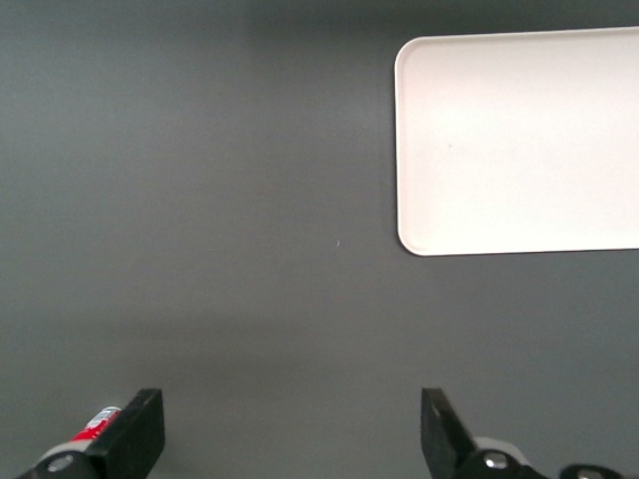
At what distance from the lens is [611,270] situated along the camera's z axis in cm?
56.4

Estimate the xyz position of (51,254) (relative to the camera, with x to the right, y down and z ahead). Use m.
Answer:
(-0.356, 0.020, 0.573)

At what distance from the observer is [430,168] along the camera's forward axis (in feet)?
1.812

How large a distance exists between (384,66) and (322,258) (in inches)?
9.85

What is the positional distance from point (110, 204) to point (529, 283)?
554mm

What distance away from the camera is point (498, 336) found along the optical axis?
576mm

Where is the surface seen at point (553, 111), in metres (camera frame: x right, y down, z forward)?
(0.289, -0.158, 0.542)

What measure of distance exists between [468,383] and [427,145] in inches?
12.54

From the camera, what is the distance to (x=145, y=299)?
1.898 feet

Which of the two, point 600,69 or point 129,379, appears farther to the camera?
point 129,379

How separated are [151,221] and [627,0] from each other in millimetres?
644

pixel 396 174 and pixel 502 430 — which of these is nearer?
pixel 396 174

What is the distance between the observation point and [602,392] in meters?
0.583

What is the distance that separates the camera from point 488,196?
555mm

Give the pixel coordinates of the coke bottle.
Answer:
(98, 423)

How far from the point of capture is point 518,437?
59.1cm

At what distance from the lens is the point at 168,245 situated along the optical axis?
0.569 m

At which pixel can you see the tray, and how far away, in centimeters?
(536, 143), 54.7 centimeters
